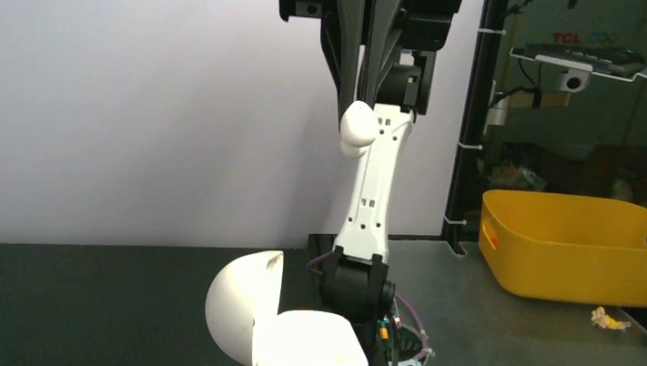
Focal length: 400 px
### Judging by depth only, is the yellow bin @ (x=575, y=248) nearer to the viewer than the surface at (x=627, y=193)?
yes

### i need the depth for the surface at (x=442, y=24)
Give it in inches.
roughly 8.5 in

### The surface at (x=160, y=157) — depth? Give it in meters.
roughly 0.739 m

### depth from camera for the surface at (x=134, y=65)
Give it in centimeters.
roughly 67.6 cm

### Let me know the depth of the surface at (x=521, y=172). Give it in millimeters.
roughly 2928 mm

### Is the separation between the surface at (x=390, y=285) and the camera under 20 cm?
no

